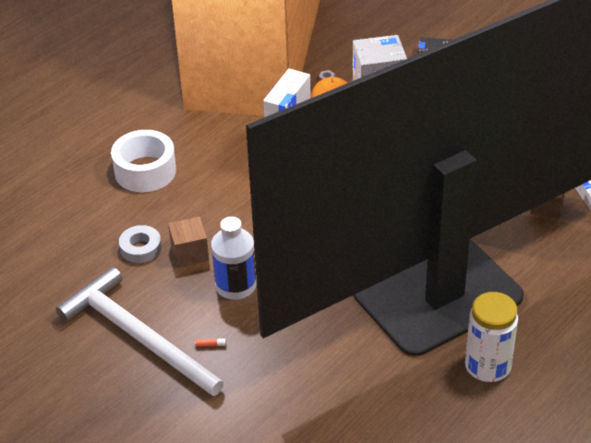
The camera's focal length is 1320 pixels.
Q: Estimate how far from the lens the block @ <188, 242> is.
(A) 7 feet
(B) 4 feet
A: (A) 7 feet
Q: Depth reading at the jar @ <491, 337>?
(A) 9 feet
(B) 23 feet
(C) 15 feet
(D) 6 feet
A: (D) 6 feet
Q: Which is farther away in this picture, the spot at pixel <557, 215> or the monitor @ <420, 175>?
(A) the spot at pixel <557, 215>
(B) the monitor @ <420, 175>
A: (A) the spot at pixel <557, 215>
Q: depth of the hammer @ <136, 329>
(A) 6 feet
(B) 4 feet
A: (A) 6 feet
Q: Please tell me the depth of the spot at pixel <568, 171> as seen from the camera.
(A) 2 feet
(B) 3 feet
(C) 4 feet
(D) 6 feet
A: (D) 6 feet
Q: How much distance separates the camera from the spot at pixel <142, 346>?
(A) 6 feet
(B) 11 feet
(C) 18 feet
A: (A) 6 feet
